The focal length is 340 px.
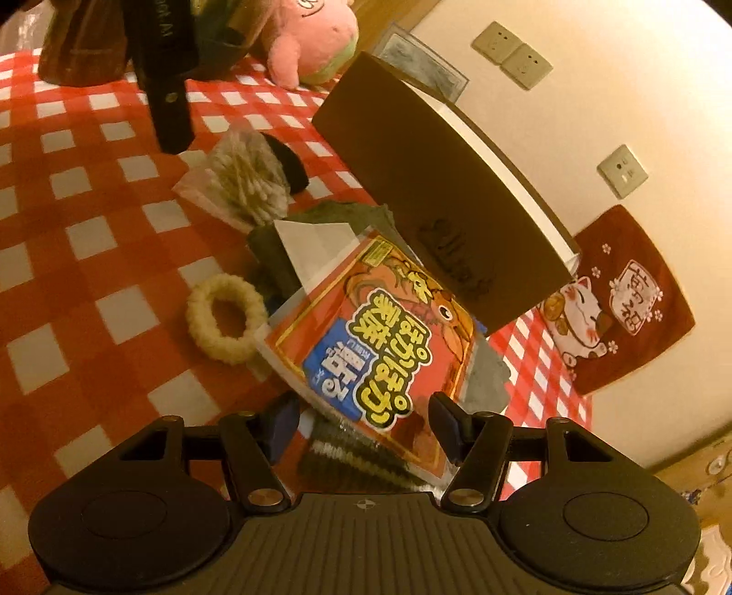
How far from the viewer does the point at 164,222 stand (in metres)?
0.181

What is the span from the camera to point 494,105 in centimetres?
58.9

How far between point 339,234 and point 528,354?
30.7 cm

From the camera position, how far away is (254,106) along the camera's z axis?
12.89 inches

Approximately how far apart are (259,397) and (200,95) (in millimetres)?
326

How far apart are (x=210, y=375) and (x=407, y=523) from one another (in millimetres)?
132

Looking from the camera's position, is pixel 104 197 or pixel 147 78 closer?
pixel 147 78

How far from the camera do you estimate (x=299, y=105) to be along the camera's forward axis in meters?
0.396

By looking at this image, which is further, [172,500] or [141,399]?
[141,399]

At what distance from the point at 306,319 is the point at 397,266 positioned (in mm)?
82

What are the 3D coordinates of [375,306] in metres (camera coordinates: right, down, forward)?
(0.006, -0.005, 0.184)

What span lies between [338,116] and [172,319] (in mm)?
319

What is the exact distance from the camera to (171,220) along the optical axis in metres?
0.186

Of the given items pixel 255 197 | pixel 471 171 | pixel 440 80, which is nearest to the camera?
pixel 255 197

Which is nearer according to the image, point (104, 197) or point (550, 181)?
point (104, 197)

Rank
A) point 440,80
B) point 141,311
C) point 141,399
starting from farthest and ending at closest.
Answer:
point 440,80 > point 141,311 > point 141,399

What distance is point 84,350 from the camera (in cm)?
11.6

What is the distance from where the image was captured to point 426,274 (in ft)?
0.748

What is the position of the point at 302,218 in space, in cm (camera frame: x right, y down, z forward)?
(-4.1, -6.5, 21.9)

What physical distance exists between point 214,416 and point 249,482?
9.6 cm

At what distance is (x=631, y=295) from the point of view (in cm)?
38.1

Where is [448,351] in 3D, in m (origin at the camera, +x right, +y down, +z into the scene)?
(0.050, 0.021, 0.200)

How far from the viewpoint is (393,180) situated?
0.339 metres
